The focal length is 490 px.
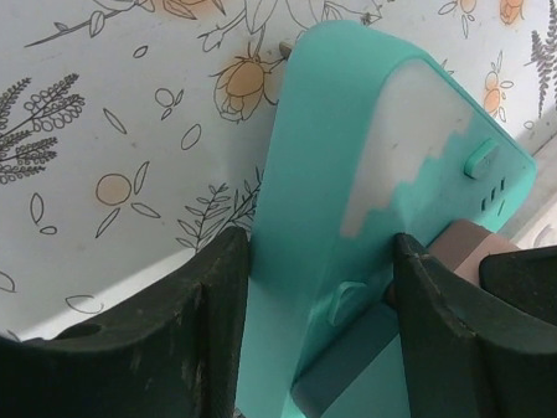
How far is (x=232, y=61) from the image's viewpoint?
141 millimetres

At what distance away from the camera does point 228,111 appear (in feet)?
0.480

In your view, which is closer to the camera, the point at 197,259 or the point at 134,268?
the point at 197,259

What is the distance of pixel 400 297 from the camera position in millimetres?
125

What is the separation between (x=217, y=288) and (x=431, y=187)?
0.074m

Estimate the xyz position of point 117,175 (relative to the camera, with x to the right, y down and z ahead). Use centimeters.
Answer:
(-4.3, -0.9, 13.4)

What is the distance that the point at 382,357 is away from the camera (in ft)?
0.456

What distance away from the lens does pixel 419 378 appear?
0.102 metres

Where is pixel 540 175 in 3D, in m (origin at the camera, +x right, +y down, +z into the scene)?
(0.134, -0.017, 0.238)

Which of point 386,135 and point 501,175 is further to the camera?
point 501,175

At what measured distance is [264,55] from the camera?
14.6cm

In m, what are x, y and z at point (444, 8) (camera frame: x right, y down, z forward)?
(0.065, -0.079, 0.182)

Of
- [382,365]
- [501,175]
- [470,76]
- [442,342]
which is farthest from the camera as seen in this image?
[470,76]

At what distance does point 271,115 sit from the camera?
0.155m

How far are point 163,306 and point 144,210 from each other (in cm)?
5.8

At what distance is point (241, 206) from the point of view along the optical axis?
0.526 ft

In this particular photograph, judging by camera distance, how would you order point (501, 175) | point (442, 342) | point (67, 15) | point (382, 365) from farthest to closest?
point (501, 175)
point (382, 365)
point (67, 15)
point (442, 342)

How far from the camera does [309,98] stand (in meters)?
0.119

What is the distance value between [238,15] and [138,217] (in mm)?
65

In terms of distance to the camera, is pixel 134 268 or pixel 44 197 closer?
pixel 44 197

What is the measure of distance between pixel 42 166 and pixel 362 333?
9.9 cm

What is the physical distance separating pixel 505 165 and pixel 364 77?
0.306 ft

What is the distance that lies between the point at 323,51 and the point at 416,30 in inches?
3.13
